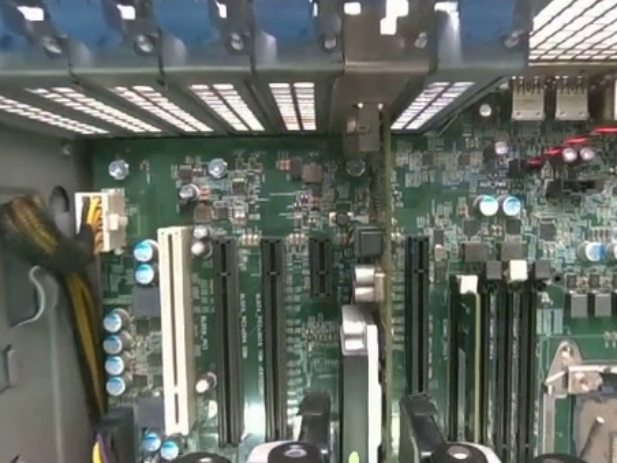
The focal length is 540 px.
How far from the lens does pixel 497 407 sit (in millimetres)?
231

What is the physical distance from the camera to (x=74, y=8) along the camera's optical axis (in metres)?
0.109

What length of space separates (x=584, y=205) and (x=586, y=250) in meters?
0.020

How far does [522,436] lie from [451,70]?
0.584 ft

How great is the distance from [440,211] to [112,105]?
13.6cm

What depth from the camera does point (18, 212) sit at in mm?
166

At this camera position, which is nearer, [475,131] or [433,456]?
[433,456]

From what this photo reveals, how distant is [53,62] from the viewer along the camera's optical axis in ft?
0.402

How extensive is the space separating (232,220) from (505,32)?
14.4 cm

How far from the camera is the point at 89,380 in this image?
0.745ft

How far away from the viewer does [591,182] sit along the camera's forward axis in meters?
0.218

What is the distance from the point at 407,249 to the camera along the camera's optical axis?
0.228 metres

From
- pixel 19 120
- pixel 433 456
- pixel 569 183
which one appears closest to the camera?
pixel 433 456

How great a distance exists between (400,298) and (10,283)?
0.483 feet

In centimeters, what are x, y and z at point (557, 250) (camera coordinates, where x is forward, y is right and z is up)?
(22.8, 10.9, -0.8)

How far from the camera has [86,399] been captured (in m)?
0.231

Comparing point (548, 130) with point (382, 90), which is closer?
point (382, 90)

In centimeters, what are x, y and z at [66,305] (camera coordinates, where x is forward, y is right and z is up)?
(21.5, -9.6, -2.9)

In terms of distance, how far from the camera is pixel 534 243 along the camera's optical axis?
229mm

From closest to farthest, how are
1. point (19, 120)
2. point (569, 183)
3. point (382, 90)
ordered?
point (382, 90), point (19, 120), point (569, 183)

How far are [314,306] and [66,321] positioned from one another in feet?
0.329

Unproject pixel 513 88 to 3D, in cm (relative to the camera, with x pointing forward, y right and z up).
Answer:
(21.1, 8.2, 5.7)
